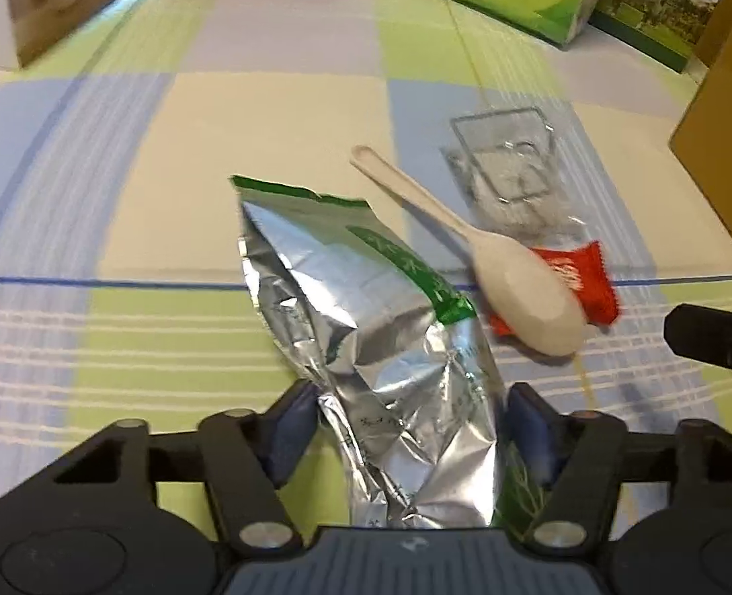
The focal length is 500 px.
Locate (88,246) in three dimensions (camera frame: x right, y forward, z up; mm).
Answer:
(-132, 210, 22)

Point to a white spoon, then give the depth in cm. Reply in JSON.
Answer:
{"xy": [491, 266], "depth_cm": 20.5}

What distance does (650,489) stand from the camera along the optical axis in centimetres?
17.4

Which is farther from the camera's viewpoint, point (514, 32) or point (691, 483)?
point (514, 32)

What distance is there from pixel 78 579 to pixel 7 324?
0.596 feet

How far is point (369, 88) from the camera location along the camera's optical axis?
0.311 meters

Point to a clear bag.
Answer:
[511, 185]

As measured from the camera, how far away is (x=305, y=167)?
0.258m

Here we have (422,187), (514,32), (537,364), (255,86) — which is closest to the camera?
(537,364)

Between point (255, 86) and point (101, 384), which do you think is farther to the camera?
point (255, 86)

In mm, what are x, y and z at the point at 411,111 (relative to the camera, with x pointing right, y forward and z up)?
(28, 301, 118)

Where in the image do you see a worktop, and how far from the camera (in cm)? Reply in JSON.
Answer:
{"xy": [88, 165], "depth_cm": 23.8}

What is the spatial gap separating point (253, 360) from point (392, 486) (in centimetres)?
8.6

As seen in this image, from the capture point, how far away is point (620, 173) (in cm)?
30.0

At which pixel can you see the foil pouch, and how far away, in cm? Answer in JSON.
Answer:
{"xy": [370, 327], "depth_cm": 13.9}

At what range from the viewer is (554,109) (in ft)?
1.090

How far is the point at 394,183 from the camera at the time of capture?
258 millimetres

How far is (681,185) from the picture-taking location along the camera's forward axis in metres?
0.308

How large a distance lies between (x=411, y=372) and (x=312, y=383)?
28 millimetres

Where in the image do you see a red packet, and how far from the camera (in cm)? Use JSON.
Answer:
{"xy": [579, 280], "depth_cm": 21.5}

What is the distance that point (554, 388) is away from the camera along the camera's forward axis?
202 millimetres

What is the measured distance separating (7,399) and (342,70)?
28.2 cm
